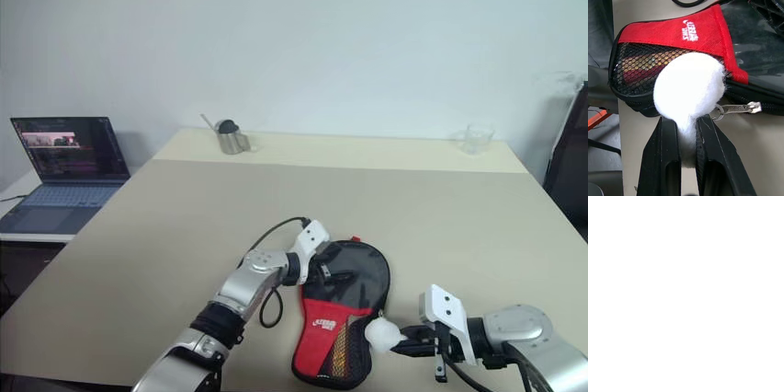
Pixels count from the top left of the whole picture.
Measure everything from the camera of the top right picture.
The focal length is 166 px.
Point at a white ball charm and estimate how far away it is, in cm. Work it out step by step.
Position in the image: (689, 89)
Opposite edges: (653, 93), (705, 114)
Size in pixels = √((705 - 653)² + (114 - 93)²) = 56 px
Real size ≈ 2.8 cm
Depth = focal length × real size / size in pixels = 166 × 2.8 / 56 = 8.3 cm
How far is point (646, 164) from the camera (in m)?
0.06
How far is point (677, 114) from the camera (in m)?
0.08
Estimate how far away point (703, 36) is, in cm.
16.3
